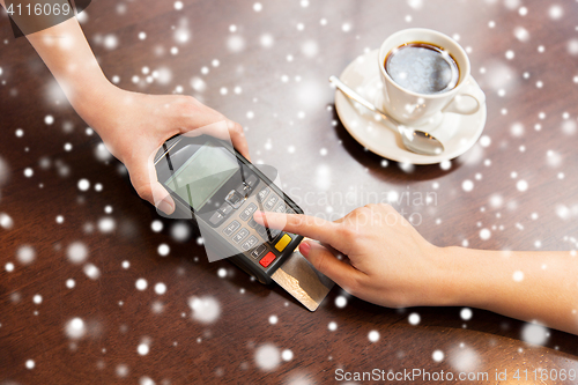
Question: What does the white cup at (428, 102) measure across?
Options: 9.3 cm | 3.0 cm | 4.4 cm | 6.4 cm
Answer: 9.3 cm

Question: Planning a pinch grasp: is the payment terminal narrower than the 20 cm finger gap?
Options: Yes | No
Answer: Yes

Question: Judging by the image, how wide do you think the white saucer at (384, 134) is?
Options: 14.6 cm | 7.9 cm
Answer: 14.6 cm

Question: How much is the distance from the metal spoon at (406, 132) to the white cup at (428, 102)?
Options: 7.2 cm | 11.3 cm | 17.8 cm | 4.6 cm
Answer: 4.6 cm

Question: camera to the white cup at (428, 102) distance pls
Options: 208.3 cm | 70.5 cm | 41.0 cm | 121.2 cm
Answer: 41.0 cm

